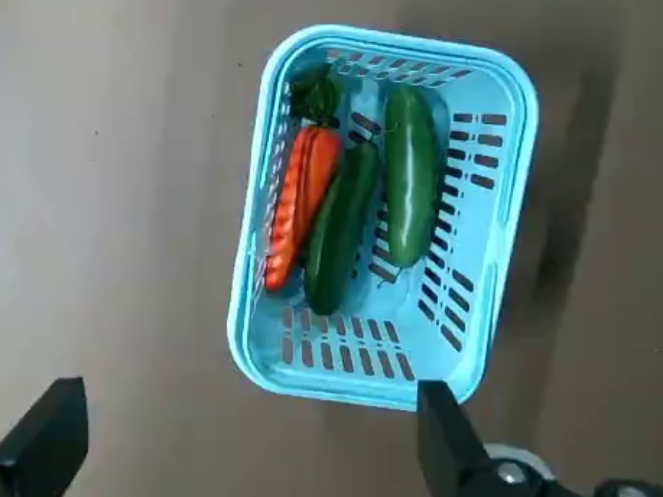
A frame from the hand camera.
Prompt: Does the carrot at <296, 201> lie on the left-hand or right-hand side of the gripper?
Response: right

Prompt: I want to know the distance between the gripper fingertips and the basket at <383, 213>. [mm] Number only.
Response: 417

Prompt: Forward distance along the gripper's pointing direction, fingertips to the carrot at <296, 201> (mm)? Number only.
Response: 368

